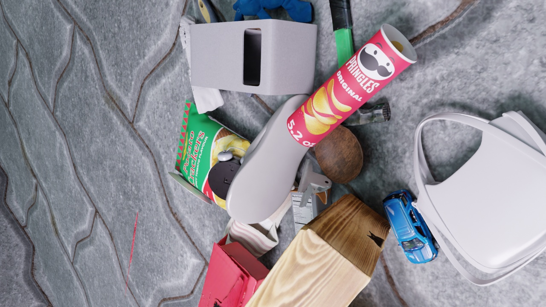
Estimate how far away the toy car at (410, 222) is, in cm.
62.2
